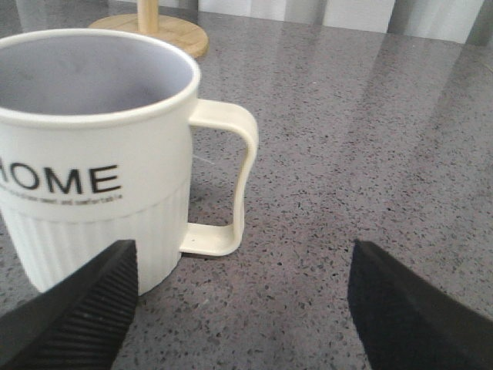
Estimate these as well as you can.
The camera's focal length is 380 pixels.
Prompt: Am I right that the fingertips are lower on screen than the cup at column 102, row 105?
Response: Yes.

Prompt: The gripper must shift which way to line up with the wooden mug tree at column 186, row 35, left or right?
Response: Left.

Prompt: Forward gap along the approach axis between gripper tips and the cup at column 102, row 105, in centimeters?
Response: 9.0 cm.

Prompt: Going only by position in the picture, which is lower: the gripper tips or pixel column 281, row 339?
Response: Pixel column 281, row 339.

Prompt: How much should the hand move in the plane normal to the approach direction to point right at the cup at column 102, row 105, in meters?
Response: 0.074 m to the left, then 0.037 m up.

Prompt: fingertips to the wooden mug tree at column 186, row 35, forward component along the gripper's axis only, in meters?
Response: 0.364 m.

